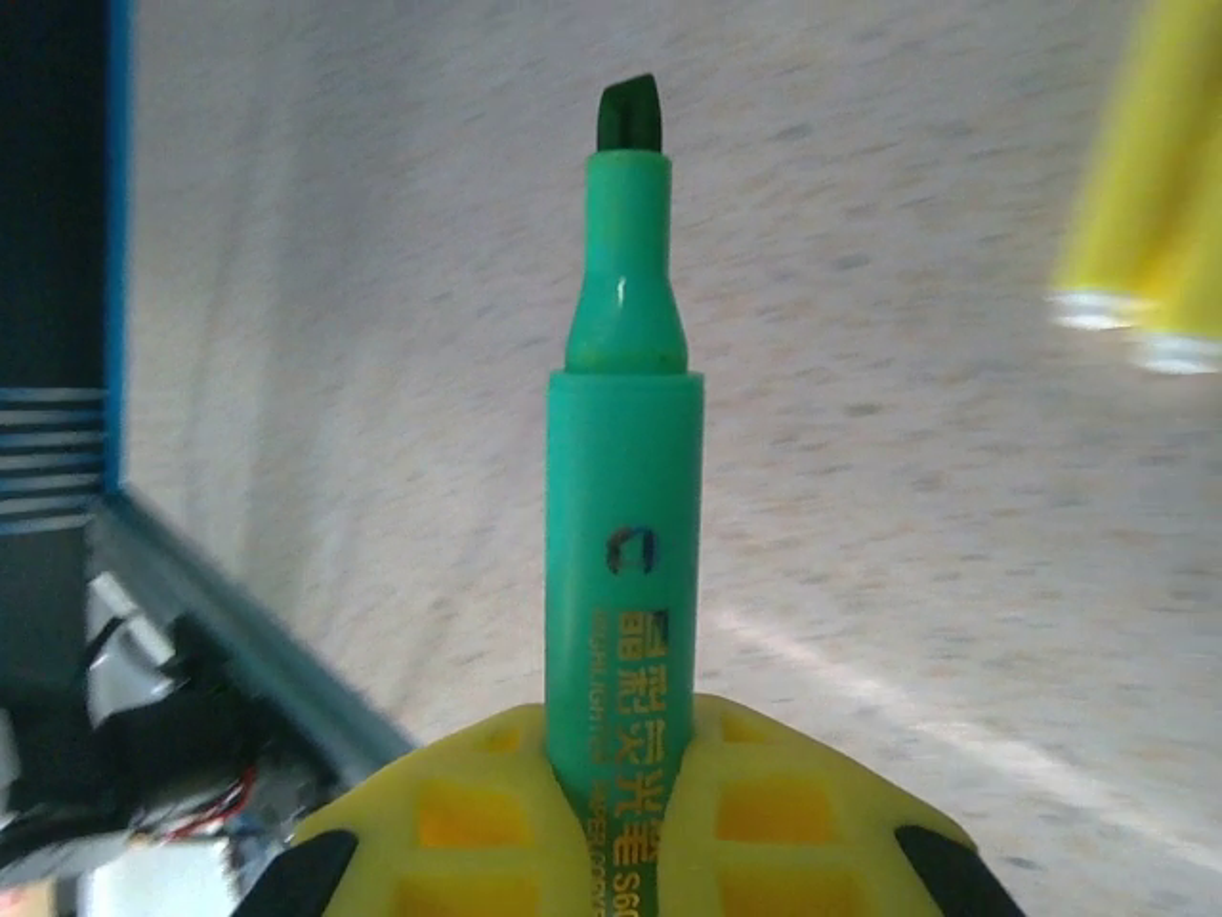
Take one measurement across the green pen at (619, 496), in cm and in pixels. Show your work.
Real span ≈ 1.5 cm
Opposite edges: (547, 496), (699, 496)
Span in pixels = 699 − 547 = 152 px
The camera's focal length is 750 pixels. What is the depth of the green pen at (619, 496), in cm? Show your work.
Depth = focal length × real span / span in pixels = 750 × 1.5 / 152 = 7.4 cm
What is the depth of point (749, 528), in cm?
21.1
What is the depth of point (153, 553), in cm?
54.0
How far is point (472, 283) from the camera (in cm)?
28.3
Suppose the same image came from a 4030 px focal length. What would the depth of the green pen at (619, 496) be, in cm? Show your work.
Depth = focal length × real span / span in pixels = 4030 × 1.5 / 152 = 39.8 cm
